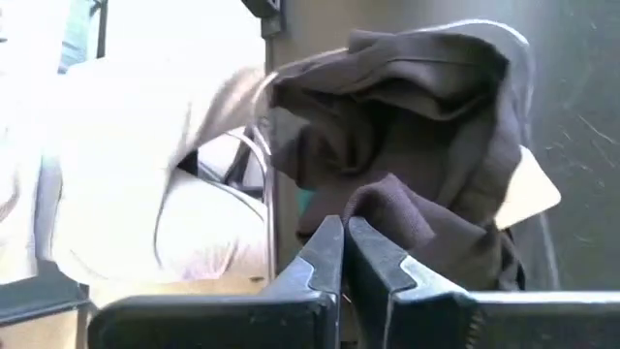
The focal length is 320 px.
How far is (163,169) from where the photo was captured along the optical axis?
1.814 ft

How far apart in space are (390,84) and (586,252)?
19.5 cm

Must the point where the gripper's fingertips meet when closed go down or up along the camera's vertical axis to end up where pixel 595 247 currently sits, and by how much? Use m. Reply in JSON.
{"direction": "down", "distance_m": 0.033}

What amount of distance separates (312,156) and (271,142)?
132 millimetres

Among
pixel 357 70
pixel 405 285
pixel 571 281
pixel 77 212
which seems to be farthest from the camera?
pixel 77 212

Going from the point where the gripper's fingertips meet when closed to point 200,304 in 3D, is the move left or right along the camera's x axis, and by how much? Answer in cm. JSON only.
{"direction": "left", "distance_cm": 2.3}

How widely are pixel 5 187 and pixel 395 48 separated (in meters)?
0.61

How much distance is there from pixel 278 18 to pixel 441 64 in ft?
0.76

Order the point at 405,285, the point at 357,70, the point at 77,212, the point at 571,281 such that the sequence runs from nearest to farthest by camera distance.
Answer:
the point at 405,285 → the point at 357,70 → the point at 571,281 → the point at 77,212

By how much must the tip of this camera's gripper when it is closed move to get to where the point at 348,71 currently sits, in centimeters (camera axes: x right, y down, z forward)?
(0.9, -7.9, 7.3)

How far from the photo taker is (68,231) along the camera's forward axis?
51.8cm

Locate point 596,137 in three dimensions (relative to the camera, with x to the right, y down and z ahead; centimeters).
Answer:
(21.2, -3.0, 23.5)

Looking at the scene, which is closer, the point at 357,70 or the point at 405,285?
the point at 405,285

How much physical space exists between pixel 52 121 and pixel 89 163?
9.4 cm

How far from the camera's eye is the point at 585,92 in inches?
9.50

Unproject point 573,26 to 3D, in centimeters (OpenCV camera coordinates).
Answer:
(20.7, -12.0, 25.0)

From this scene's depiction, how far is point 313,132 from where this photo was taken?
21.5cm

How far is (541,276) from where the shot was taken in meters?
0.24

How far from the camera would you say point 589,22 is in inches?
9.70

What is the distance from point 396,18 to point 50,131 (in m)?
0.57

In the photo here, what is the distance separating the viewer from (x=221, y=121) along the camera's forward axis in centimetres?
62.3

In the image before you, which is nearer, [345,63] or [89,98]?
[345,63]

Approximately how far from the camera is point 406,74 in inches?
6.83

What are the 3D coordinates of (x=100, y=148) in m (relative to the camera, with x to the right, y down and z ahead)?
(-0.360, -0.046, 0.526)

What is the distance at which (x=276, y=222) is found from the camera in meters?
0.33

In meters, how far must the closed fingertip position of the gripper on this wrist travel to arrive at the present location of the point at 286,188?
0.23

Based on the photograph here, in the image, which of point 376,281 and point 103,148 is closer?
point 376,281
